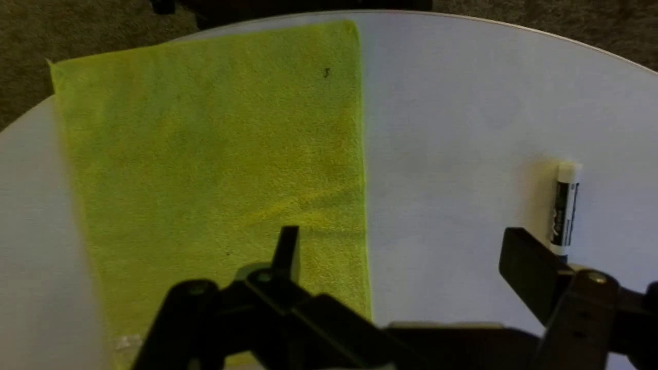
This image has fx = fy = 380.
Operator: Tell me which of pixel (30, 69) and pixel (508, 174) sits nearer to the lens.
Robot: pixel (508, 174)
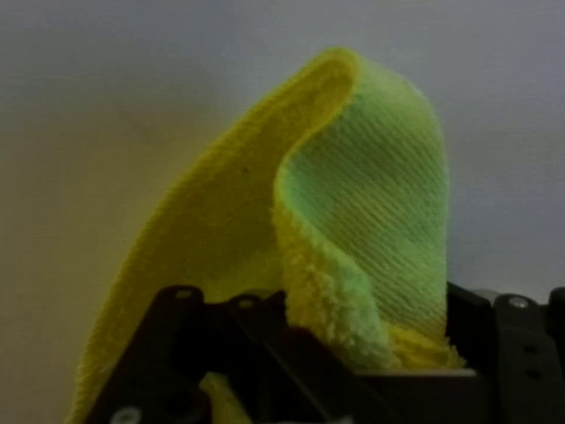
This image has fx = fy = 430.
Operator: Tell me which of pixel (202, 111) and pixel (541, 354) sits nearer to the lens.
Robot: pixel (541, 354)
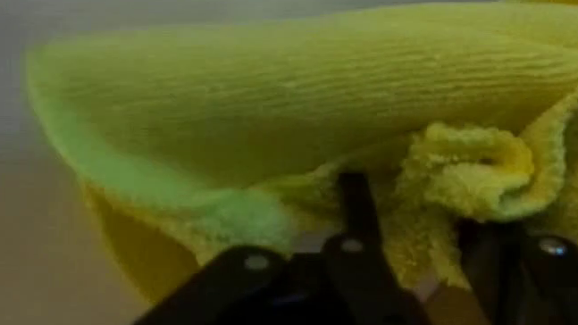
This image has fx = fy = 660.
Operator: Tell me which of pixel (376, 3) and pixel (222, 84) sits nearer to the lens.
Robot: pixel (222, 84)
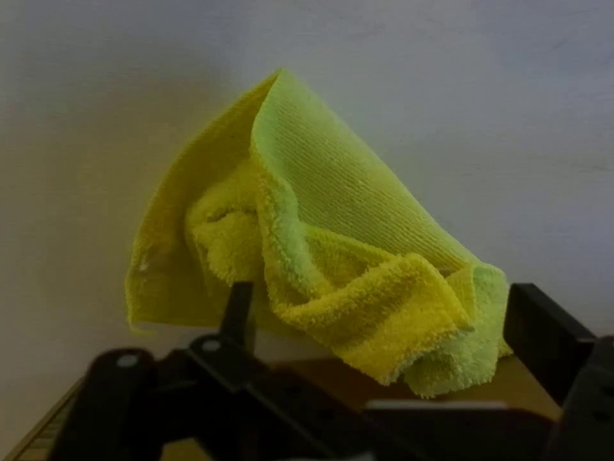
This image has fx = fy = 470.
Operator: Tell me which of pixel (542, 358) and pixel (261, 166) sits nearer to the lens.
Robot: pixel (542, 358)
